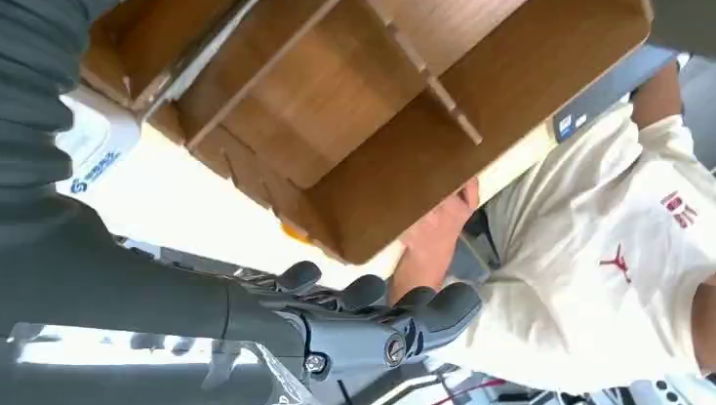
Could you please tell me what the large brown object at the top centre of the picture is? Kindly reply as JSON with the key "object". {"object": "wooden organizer with compartments"}
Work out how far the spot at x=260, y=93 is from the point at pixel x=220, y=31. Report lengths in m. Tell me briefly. Around 0.068 m.
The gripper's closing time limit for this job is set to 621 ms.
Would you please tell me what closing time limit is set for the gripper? 621 ms
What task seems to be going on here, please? Handling a compartmented organizer
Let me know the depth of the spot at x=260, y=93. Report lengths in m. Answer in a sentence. I'd say 0.209 m.
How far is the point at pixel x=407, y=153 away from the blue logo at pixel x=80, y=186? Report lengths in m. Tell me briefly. roughly 0.185 m
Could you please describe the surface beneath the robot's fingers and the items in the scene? A pale, cream-coloured tabletop
